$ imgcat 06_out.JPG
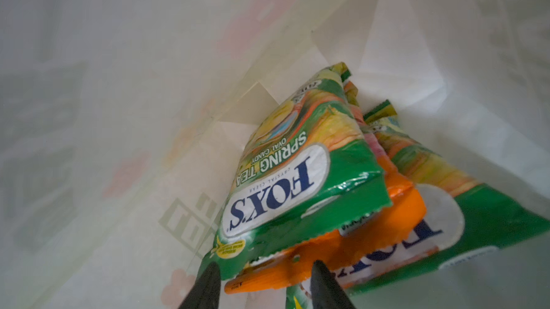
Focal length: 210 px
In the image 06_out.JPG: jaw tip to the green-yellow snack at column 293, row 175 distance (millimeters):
50
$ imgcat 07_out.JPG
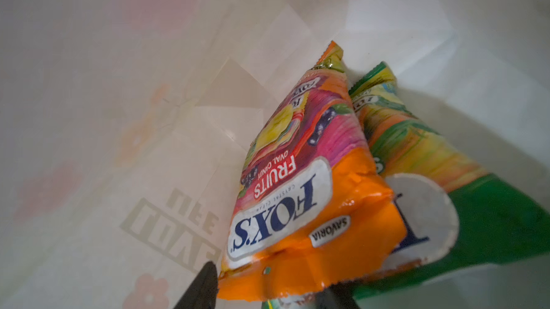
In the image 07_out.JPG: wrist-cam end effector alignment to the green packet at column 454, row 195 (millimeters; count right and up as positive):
[+77, +36]
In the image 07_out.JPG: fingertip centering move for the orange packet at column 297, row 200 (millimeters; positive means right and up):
[+19, +12]
